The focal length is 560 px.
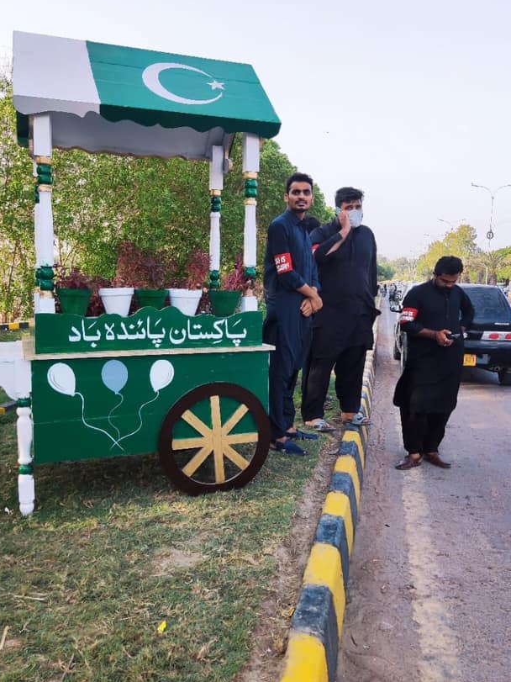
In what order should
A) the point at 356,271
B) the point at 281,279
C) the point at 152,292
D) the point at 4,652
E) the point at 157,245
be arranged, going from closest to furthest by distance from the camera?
the point at 4,652 < the point at 152,292 < the point at 281,279 < the point at 356,271 < the point at 157,245

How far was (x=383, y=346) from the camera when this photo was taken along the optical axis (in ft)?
43.6

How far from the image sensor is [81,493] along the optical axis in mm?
3377

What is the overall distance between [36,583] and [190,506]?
100 centimetres

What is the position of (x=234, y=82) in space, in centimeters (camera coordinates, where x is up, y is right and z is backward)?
(167, -13, -362)

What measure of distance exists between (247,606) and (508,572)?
4.88 ft

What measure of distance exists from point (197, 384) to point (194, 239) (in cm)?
916

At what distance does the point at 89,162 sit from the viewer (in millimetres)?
11654

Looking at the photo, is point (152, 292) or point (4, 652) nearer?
point (4, 652)

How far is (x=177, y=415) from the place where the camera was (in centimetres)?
330

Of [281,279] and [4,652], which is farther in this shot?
[281,279]

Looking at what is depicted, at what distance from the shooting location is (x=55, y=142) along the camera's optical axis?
437 cm

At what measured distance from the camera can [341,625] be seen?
2460 millimetres

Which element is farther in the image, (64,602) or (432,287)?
(432,287)

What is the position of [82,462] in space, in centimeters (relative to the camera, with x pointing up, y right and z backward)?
(-85, -122, -397)

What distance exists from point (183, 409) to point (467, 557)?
1.77 meters

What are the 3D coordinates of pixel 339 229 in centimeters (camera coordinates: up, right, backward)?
(93, 71, -470)

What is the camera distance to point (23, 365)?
2966 millimetres

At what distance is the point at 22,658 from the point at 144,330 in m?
1.72

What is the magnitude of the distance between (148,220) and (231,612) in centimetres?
1007

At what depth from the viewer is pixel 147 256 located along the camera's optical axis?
3904 millimetres

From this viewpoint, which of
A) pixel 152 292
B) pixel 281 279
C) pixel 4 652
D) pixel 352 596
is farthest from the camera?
pixel 281 279

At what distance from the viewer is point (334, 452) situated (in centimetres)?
440
